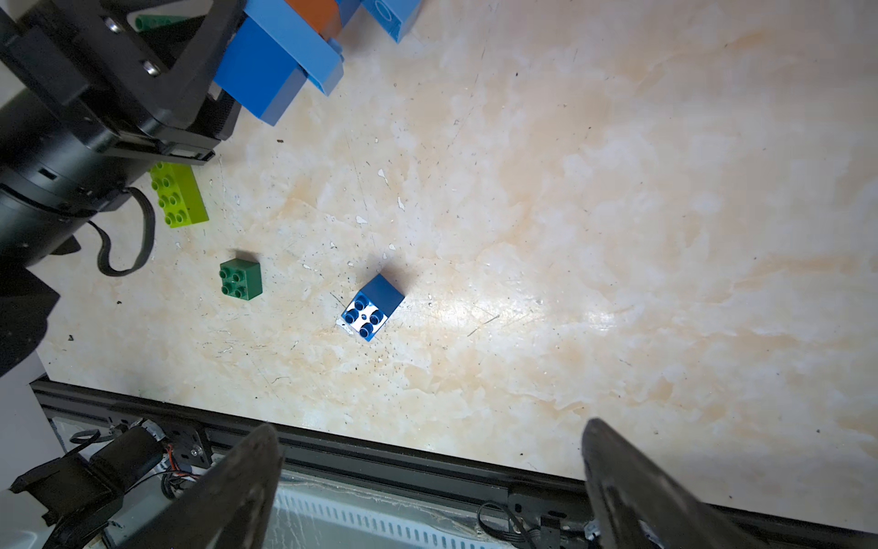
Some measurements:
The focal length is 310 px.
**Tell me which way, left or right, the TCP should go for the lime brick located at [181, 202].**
Left, as far as I can tell.

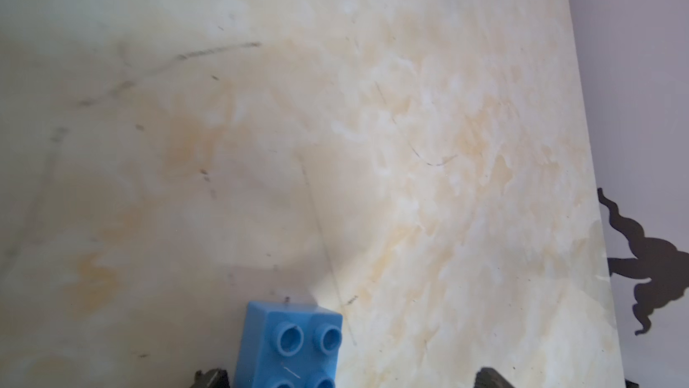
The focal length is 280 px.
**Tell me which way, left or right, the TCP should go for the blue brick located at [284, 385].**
Left, as far as I can tell.

